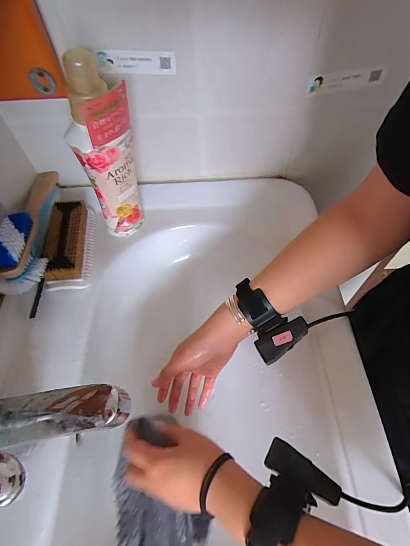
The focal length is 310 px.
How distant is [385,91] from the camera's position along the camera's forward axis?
17.09 inches

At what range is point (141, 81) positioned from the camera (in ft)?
1.357

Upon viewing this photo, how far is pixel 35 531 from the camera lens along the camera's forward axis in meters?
0.320

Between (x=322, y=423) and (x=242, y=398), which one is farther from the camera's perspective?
(x=242, y=398)

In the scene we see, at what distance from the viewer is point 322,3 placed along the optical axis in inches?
13.62

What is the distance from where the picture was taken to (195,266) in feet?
1.761

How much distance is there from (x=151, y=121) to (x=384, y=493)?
1.783 ft

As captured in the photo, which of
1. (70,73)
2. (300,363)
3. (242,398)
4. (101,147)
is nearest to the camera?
(70,73)

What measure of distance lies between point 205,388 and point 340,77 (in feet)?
1.547

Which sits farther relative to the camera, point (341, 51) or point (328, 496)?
point (341, 51)

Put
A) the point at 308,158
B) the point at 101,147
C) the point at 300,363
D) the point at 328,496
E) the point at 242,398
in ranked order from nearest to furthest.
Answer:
the point at 328,496, the point at 101,147, the point at 300,363, the point at 242,398, the point at 308,158

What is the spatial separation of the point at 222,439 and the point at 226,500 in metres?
0.188

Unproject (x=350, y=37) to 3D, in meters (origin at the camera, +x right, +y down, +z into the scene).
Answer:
(0.178, -0.288, 0.376)

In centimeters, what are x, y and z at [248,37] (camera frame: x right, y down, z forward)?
(5.4, -28.9, 37.6)

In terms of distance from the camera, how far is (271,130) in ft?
1.565

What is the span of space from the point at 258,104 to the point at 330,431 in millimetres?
443

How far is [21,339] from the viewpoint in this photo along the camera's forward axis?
419 millimetres

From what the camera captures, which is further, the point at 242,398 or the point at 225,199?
the point at 225,199

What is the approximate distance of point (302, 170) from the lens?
0.544 metres

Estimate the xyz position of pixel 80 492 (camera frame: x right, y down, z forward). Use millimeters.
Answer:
(-187, 329, 461)

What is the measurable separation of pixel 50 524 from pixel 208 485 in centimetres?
19.0

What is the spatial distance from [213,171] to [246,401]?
15.13 inches

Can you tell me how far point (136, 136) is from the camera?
47.9cm
